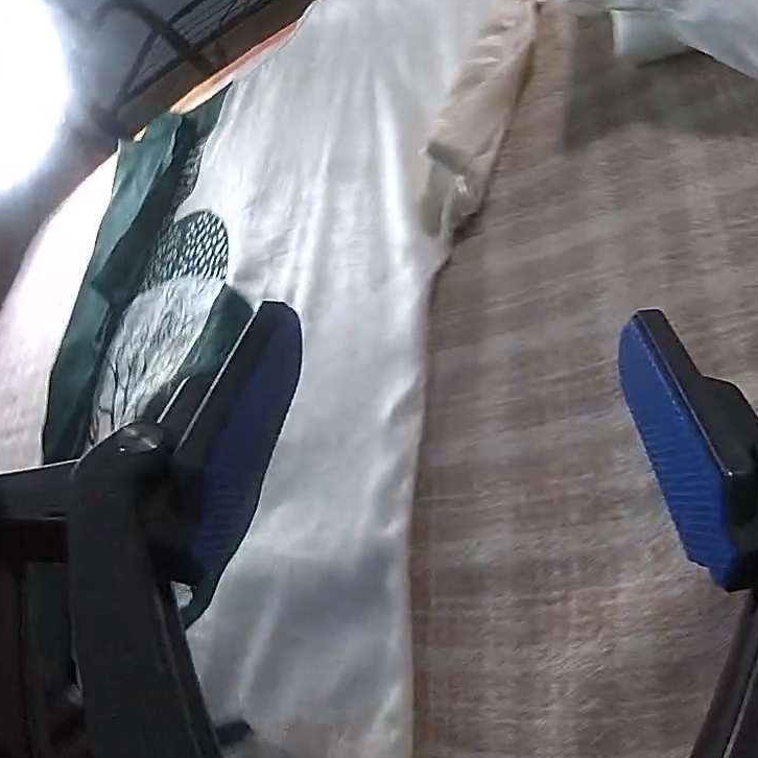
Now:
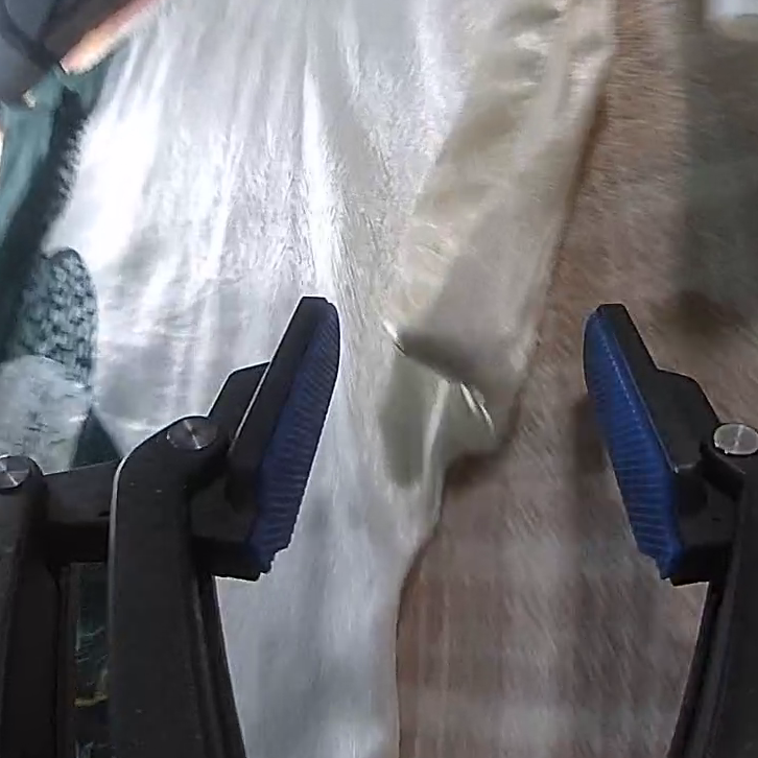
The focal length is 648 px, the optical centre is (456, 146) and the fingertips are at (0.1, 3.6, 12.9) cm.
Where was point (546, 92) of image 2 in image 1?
[500, 63]
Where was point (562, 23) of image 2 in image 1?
[511, 32]
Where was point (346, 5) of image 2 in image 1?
[398, 42]
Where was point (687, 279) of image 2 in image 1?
[566, 131]
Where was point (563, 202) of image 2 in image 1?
[510, 107]
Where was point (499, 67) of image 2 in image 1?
[475, 52]
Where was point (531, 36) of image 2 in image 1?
[493, 38]
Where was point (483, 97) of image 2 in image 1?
[473, 62]
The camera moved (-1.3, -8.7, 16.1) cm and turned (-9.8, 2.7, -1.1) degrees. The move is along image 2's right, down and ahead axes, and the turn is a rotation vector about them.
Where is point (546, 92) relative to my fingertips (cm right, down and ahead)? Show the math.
Match in image 1: (500, 63)
Lens distortion: small
Without the rotation = (500, 63) rotated by (9.8, -2.7, 1.1) degrees = (473, -52)
Parallax in y = -52 - 92 = -144 px
Pixels from centre = -52 - 146 = -198 px
Depth = (focal length * move down - pixels from centre * move ahead) / parallax = (648 * (-8.7) - (-198) * 16.1) / (-144) = (-5637.6 - (-3187.8)) / (-144) = -2449.8 / (-144) = 17.0 cm
Right of the camera = (x - centre x) * depth / focal length = (546 - 456) * 17.0 / 648 = 2.4 cm
Down from the camera = (y - centre y) * depth / focal length = (92 - 146) * 17.0 / 648 = -1.4 cm
Offset = (right, down, depth) - fingertips = (2.4, -1.4, 17.0) - (0.1, 3.6, 12.9) = (2.3, -5.0, 4.1) cm
Between the fingers? no
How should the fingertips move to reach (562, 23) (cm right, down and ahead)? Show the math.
Match in image 1: (511, 32)
Lens distortion: small
Without the rotation = (511, 32) rotated by (9.8, -2.7, 1.1) degrees = (485, -86)
Parallax in y = -86 - 23 = -109 px
Pixels from centre = -86 - 146 = -232 px
Depth = (focal length * move down - pixels from centre * move ahead) / parallax = (648 * (-8.7) - (-232) * 16.1) / (-109) = (-5637.6 - (-3735.2)) / (-109) = -1902.4 / (-109) = 17.5 cm
Right of the camera = (x - centre x) * depth / focal length = (562 - 456) * 17.5 / 648 = 2.9 cm
Down from the camera = (y - centre y) * depth / focal length = (23 - 146) * 17.5 / 648 = -3.3 cm
Offset = (right, down, depth) - fingertips = (2.9, -3.3, 17.5) - (0.1, 3.6, 12.9) = (2.8, -6.9, 4.6) cm
Between the fingers? no
